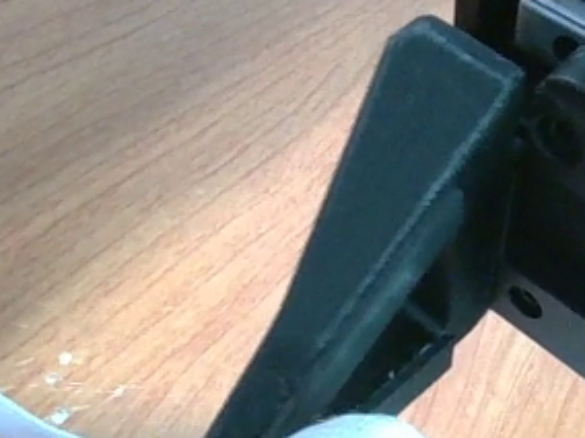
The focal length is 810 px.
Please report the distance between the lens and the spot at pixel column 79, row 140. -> Roughly 24.3 centimeters.
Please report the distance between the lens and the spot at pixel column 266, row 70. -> Roughly 29.2 centimeters.
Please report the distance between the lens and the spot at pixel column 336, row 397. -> Roughly 11.9 centimeters.
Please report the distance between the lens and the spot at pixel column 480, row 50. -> Roughly 10.9 centimeters.
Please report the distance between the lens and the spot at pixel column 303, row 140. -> Roughly 29.2 centimeters.
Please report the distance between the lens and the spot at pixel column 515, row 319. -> Roughly 15.1 centimeters.
